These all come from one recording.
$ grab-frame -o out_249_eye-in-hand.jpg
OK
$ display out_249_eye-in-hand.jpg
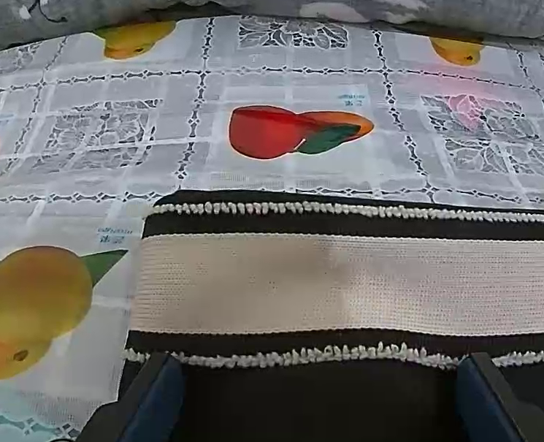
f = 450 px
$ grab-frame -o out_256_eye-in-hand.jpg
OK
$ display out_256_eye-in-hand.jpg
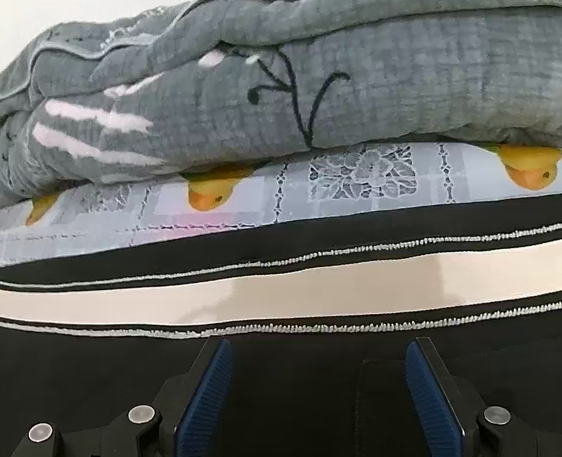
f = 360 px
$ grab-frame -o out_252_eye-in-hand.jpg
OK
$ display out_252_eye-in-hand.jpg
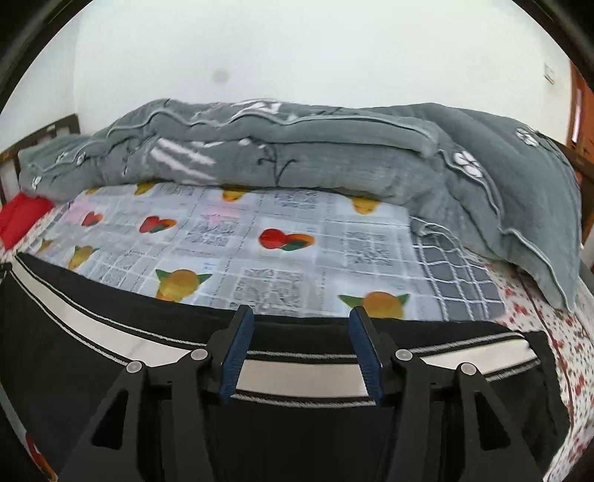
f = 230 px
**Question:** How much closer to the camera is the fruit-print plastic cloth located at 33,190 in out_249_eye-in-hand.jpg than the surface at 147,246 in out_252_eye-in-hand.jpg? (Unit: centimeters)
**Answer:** 8.9

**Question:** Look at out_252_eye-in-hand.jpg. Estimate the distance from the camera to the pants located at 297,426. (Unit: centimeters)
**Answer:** 12.9

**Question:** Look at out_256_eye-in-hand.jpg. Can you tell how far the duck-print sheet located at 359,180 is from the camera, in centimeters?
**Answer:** 24.9

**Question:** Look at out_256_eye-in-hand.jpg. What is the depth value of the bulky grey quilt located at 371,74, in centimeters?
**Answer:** 20.5

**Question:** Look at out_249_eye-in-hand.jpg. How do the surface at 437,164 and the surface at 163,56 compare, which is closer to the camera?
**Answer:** surface at 437,164

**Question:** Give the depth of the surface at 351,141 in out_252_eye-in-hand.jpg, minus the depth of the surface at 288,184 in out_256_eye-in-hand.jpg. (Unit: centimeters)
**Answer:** 6.4

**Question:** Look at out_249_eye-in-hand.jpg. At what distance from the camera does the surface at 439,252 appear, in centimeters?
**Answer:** 11.7

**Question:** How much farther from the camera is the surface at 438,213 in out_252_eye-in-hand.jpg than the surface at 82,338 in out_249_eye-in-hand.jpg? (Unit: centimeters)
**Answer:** 19.5

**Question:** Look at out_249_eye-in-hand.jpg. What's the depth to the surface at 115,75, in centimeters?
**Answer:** 28.2

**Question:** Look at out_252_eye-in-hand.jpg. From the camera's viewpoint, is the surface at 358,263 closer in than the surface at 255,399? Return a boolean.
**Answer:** false

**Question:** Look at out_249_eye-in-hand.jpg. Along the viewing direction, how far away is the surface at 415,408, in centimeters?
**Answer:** 10.1

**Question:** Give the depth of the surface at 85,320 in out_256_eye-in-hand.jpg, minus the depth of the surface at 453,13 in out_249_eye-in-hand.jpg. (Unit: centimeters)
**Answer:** -7.7

